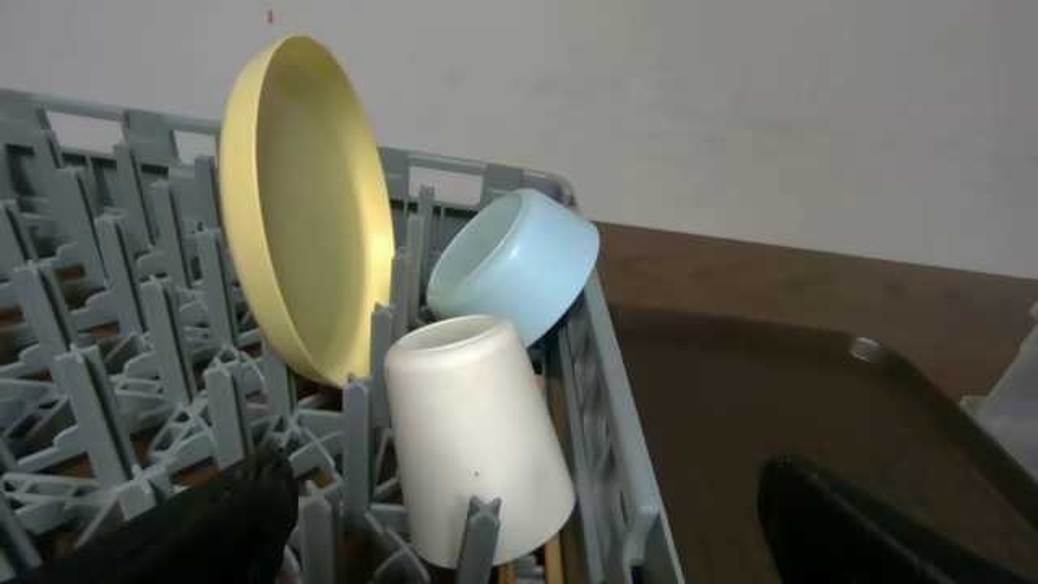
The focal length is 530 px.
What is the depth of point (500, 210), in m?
0.334
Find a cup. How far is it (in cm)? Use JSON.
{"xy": [474, 430], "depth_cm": 19.7}
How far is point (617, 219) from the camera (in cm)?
63.2
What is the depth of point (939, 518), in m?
0.319
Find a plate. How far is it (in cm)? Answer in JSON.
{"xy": [308, 221], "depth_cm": 30.4}
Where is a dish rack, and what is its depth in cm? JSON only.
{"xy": [150, 388], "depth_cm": 28.4}
